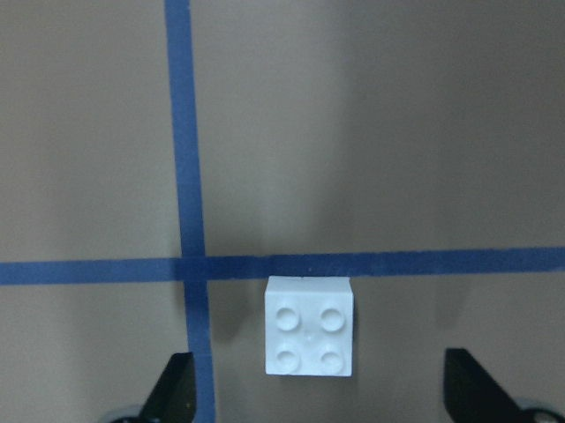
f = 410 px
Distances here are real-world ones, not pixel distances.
Straight-line distance, the point at column 362, row 168 to the point at column 162, row 222: 0.085 m.
As the crow flies, the point at column 476, row 294 to the point at column 207, row 236 is 0.113 m.
The camera's distance to the point at column 162, row 222 comes out to 0.171 m.
The point at column 5, row 107 lies at roughly 0.167 m from the camera.
Relative to the camera, the point at column 207, row 236 sits at a depth of 0.171 m.
From where the picture was taken, the point at column 211, row 306 is about 0.175 m away.
Judging by eye, the point at column 476, row 294 is 0.168 m from the camera.
